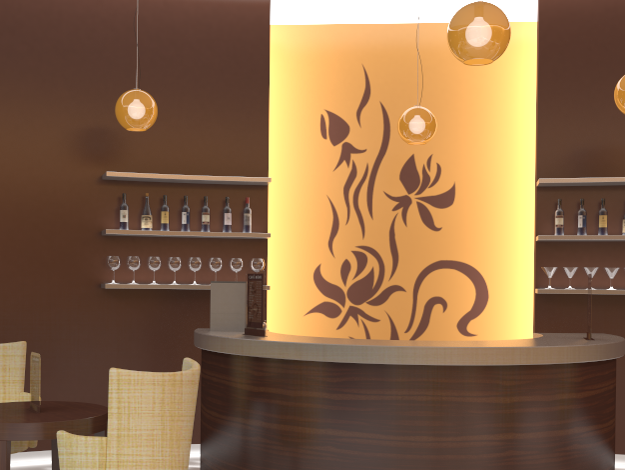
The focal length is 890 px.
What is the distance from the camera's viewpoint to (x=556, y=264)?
23.8 ft

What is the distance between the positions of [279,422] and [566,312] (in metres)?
3.15

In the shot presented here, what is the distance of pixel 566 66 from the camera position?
289 inches

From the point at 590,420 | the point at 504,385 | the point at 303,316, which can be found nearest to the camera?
the point at 504,385

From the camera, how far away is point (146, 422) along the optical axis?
4224 millimetres

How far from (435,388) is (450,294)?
3.31 metres

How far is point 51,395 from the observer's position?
680 centimetres

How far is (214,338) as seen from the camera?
215 inches

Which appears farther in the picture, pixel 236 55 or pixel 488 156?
pixel 488 156

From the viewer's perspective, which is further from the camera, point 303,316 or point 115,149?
point 303,316

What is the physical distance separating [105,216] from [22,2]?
5.74ft

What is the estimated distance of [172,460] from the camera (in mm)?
4345

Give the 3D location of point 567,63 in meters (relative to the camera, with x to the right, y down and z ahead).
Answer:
(2.05, -1.38, 7.34)

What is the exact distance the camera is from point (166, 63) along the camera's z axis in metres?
7.26

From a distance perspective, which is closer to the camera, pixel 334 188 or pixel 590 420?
pixel 590 420

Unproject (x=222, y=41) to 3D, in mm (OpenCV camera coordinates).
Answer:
(-749, -1590, 7388)

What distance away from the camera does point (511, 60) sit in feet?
26.8

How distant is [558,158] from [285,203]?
7.94 ft

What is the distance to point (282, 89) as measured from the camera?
8216mm

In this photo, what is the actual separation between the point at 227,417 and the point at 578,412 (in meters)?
2.08

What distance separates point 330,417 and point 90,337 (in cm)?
278

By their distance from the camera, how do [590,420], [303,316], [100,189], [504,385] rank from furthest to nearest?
[303,316], [100,189], [590,420], [504,385]

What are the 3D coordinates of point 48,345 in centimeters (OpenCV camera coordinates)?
(-207, 86, 681)
